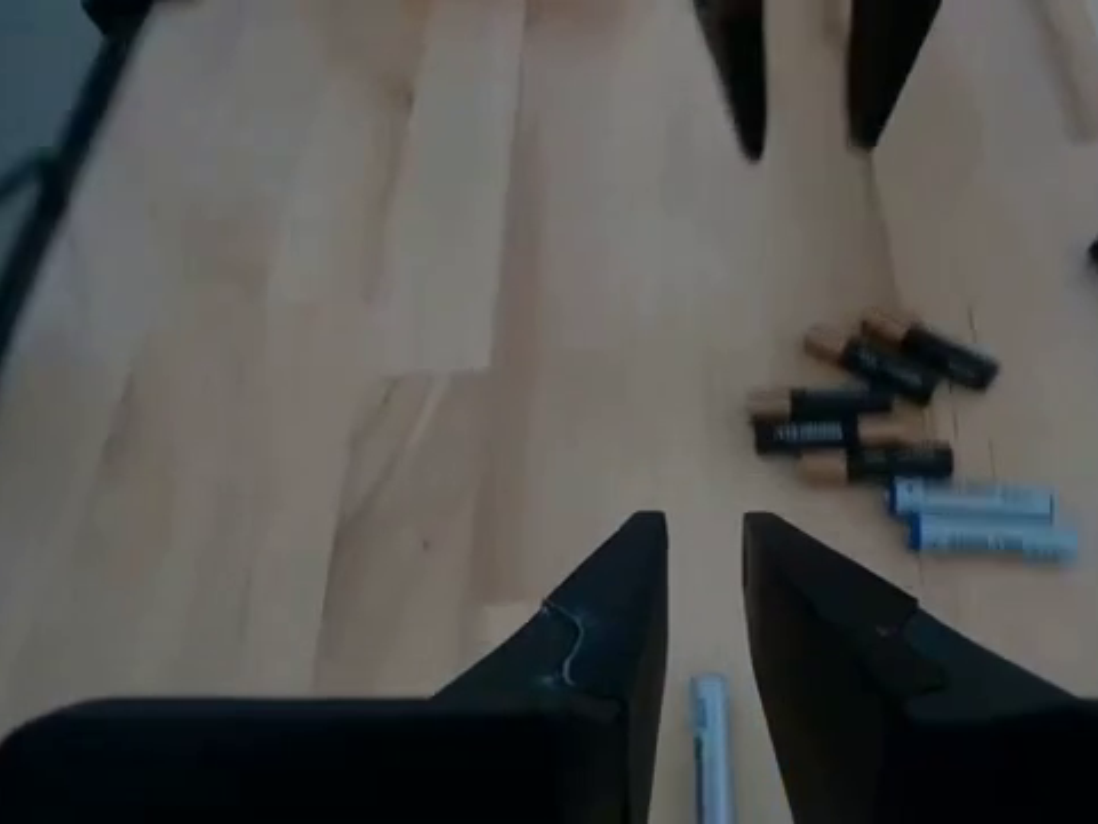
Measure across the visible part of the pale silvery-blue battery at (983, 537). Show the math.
Actual span ≈ 4.4 cm
Edges: (908, 533), (1077, 544)
Span in the image = √((1077 - 908)² + (544 - 533)²) = 169 px
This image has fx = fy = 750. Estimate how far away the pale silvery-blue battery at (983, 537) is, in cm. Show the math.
Depth = focal length × actual span / span in the image = 750 × 4.4 / 169 = 19.5 cm
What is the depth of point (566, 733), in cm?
3.5
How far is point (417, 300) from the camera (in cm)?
27.1
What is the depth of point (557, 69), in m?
0.317
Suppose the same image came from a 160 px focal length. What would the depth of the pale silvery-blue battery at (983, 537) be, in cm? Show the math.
Depth = focal length × actual span / span in the image = 160 × 4.4 / 169 = 4.2 cm
